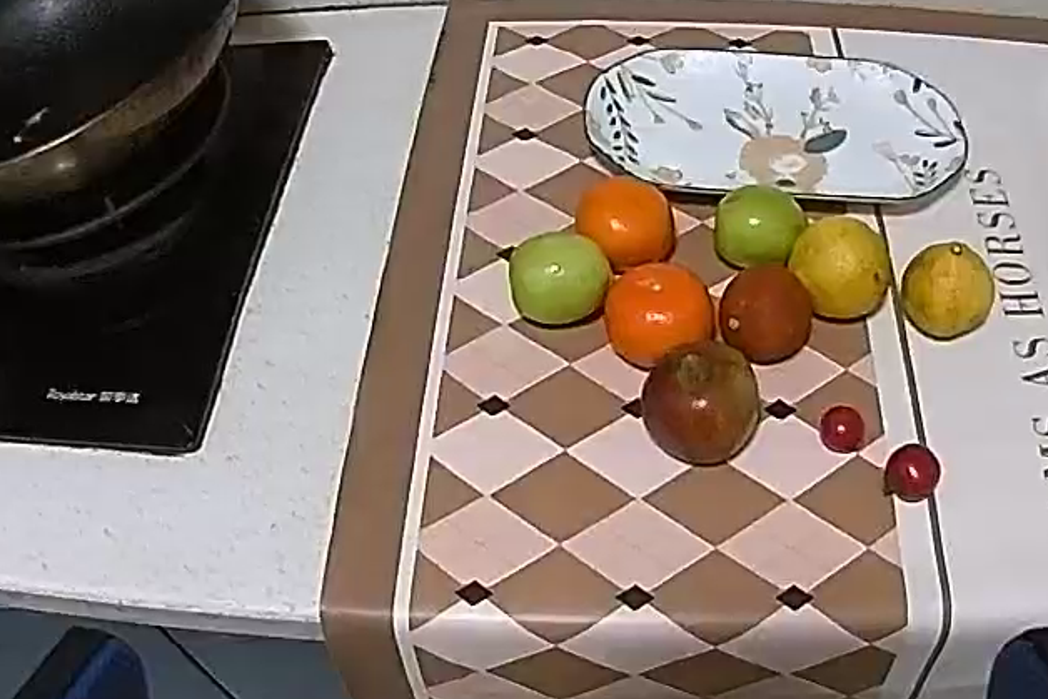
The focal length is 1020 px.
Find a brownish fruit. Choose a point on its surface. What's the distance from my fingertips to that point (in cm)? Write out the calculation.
Where the fingertips would meet: pixel (561, 599), depth ~ 13.1 cm
Brownish fruit: pixel (700, 402), depth ~ 53.4 cm
Ahead = object depth - fingertip depth = 53.4 - 13.1 = 40.3 cm
Right of the fingertips ~ 7.2 cm
Down from the fingertips ~ 0.2 cm
Distance = sqrt(ahead**2 + right**2 + down**2) = sqrt(40.3**2 + 7.2**2 + 0.2**2) = 40.9 cm
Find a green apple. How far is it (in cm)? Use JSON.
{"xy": [559, 276], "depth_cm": 60.5}
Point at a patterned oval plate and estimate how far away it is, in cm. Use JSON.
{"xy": [700, 124], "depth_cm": 72.9}
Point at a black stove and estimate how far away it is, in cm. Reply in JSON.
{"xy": [50, 327], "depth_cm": 62.9}
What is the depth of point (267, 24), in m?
0.844
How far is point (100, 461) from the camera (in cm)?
57.1
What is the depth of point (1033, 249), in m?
0.653
